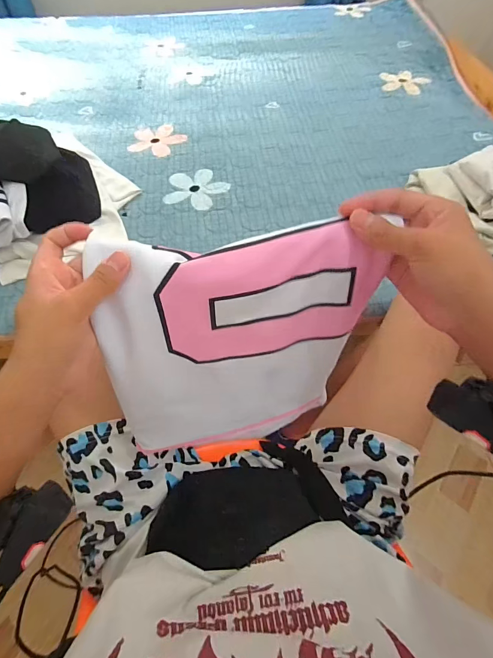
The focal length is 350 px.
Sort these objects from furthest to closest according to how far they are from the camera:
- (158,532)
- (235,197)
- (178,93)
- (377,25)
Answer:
1. (377,25)
2. (178,93)
3. (235,197)
4. (158,532)

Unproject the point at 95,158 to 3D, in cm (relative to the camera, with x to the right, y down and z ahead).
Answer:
(-38.0, -42.6, 80.2)

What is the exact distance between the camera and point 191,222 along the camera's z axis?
0.748 m

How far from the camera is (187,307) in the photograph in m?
0.288

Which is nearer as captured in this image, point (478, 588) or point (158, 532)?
point (158, 532)

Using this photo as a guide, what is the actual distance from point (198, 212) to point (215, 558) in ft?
2.085

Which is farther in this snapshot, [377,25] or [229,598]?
[377,25]

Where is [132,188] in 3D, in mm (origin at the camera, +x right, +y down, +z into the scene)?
(-276, -339, 783)

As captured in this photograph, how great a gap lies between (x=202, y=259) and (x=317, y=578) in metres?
0.300

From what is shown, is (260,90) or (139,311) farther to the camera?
(260,90)

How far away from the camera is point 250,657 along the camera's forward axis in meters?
0.285

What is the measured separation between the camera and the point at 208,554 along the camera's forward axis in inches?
17.03

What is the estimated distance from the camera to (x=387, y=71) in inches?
45.06

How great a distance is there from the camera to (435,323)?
0.291 meters

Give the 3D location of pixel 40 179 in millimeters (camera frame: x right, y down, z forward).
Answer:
(-430, -312, 656)

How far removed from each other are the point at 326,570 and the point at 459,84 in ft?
4.775

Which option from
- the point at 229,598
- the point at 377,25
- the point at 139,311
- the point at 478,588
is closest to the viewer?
the point at 139,311

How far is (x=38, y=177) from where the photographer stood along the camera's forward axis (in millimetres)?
653

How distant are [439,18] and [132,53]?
1.538 meters

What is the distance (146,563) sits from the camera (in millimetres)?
324

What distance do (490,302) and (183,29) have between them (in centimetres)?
158.3

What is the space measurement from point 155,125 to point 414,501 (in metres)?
1.211

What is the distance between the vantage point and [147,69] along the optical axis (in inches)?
42.90
